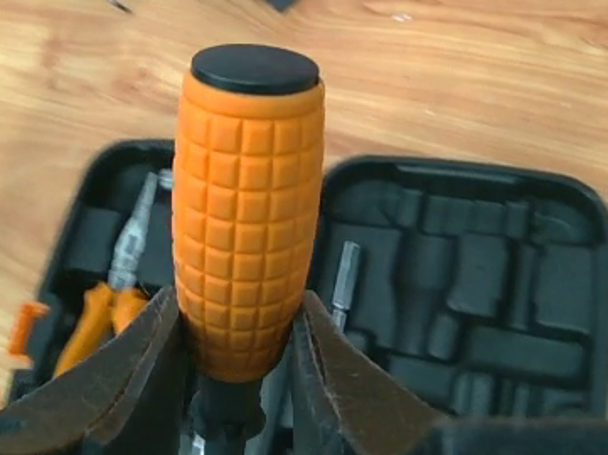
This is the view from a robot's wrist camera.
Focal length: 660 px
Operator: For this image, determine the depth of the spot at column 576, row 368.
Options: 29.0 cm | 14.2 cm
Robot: 29.0 cm
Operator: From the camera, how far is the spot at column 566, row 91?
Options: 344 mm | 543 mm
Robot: 344 mm
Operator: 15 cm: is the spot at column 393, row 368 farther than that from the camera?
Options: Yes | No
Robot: Yes
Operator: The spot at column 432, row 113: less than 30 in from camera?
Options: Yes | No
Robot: Yes
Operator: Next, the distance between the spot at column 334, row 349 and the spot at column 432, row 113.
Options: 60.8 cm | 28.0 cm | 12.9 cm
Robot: 28.0 cm
